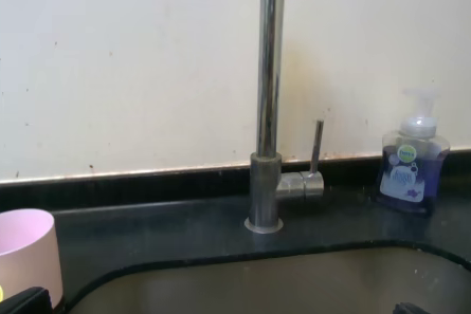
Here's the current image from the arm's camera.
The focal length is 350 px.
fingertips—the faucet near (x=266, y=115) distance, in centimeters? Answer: 26.9 cm.
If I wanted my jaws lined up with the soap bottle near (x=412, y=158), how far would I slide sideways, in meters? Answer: 0.192 m to the right.
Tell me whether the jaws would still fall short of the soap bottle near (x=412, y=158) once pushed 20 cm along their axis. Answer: Yes.
